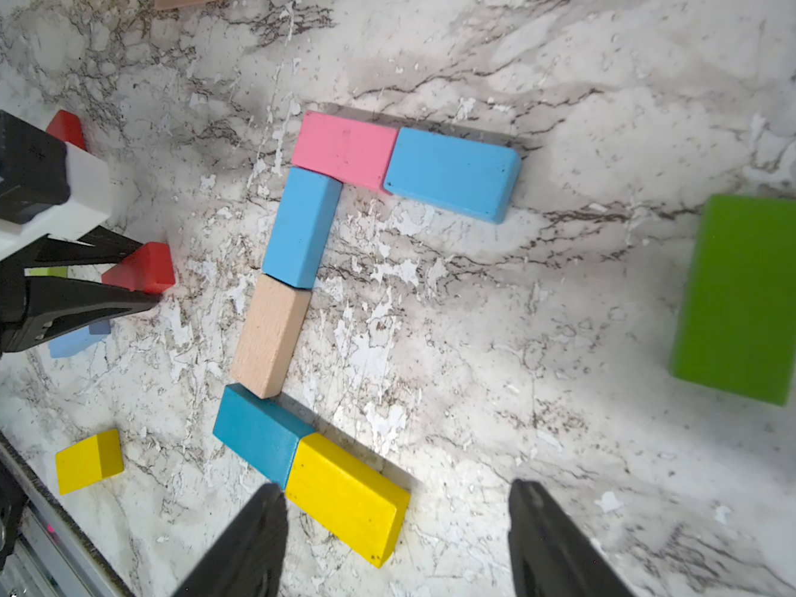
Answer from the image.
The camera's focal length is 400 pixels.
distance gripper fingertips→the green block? Looks like 129 mm.
